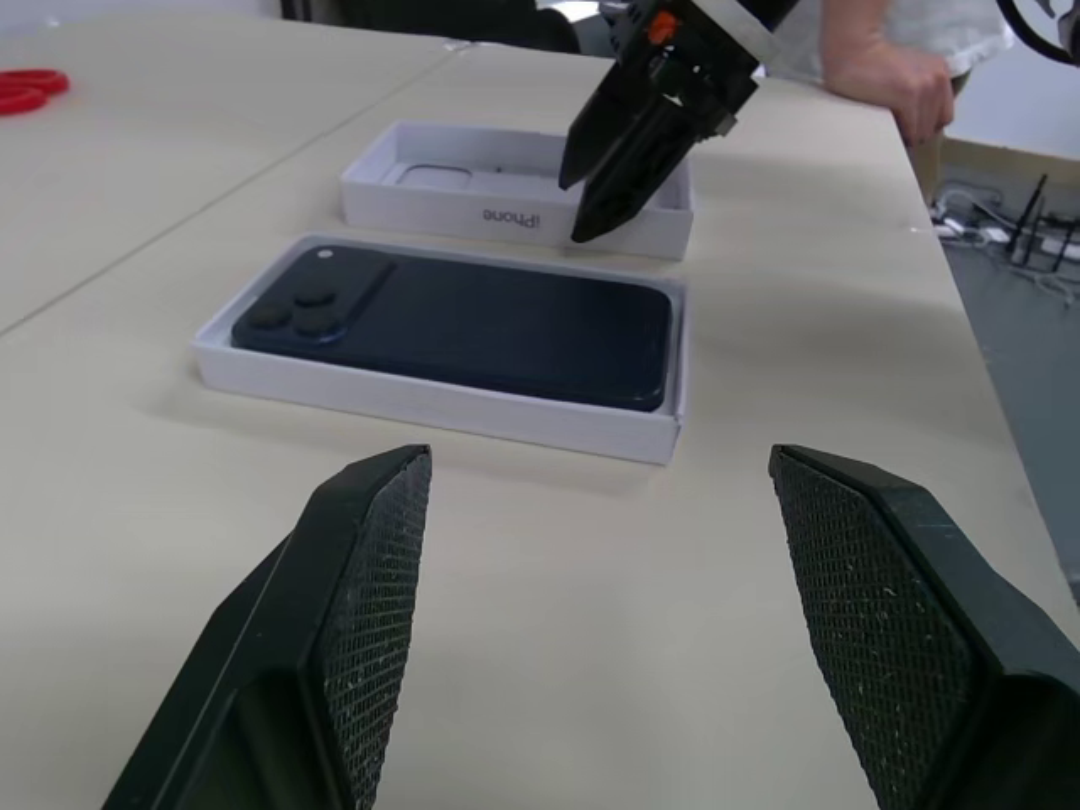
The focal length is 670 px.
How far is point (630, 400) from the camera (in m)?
0.219
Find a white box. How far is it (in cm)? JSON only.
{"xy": [442, 399], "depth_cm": 22.4}
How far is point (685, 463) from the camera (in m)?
0.230
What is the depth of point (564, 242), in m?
0.342
